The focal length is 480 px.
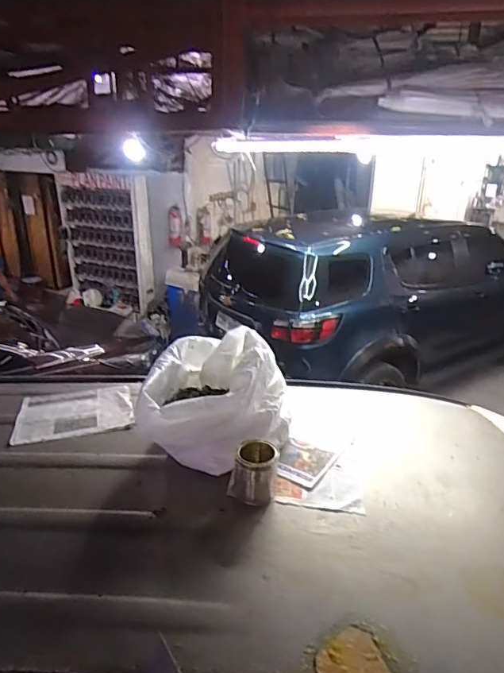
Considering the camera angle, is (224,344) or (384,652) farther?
(224,344)

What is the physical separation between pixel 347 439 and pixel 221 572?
58.0 cm

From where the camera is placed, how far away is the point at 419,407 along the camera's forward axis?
1671 millimetres

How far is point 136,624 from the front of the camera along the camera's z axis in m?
0.84

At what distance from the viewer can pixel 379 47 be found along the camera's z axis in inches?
68.91

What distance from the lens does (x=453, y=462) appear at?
4.339 feet

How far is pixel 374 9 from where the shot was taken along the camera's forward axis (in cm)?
171.1

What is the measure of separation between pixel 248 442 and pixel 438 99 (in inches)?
50.95

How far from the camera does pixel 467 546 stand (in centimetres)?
103.0

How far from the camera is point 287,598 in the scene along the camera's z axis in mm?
906

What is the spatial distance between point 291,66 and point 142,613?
6.019 feet

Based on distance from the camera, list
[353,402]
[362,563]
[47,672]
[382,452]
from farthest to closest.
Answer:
[353,402], [382,452], [362,563], [47,672]

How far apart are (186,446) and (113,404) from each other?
0.46 meters

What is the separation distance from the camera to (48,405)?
1.54m

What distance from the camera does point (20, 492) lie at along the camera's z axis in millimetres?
1246

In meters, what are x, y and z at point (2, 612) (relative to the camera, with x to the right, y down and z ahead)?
(-0.449, 0.497, 0.861)

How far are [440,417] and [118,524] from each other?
1.10 metres

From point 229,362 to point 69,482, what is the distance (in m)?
0.53

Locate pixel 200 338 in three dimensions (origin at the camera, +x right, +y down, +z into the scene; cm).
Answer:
(-15.6, 0.7, 144.8)

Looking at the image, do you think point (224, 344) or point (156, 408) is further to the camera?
point (224, 344)

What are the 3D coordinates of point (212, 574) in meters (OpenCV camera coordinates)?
(-0.078, 0.465, 0.933)

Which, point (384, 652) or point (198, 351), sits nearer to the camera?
point (384, 652)

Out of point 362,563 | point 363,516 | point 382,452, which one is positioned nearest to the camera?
point 362,563
